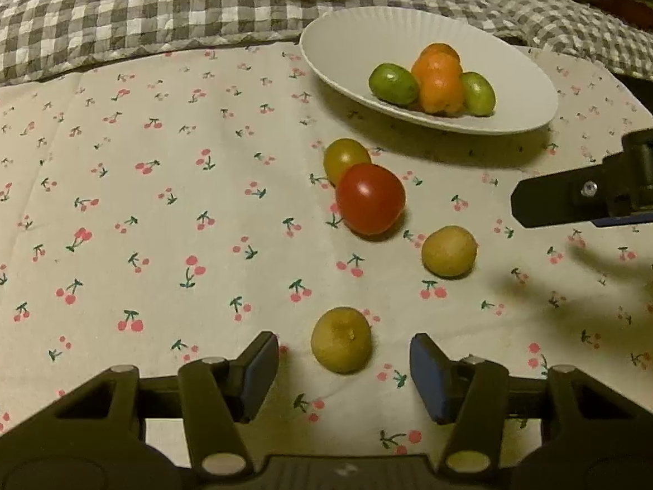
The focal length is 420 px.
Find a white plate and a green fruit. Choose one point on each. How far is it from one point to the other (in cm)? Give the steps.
White plate: pixel (343, 43), depth ≈ 32.6 cm
Green fruit: pixel (393, 83), depth ≈ 26.7 cm
Gap in the image plane ≈ 7.1 cm
Depth gap = 32.6 - 26.7 = 5.9 cm
Straight-line distance = √(gap in the image plane² + depth gap²) = √(7.1² + 5.9²) = 9.2 cm
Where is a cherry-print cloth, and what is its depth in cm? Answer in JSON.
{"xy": [148, 212], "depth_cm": 22.1}
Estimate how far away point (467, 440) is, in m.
0.067
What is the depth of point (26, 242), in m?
0.195
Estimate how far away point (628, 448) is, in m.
0.055
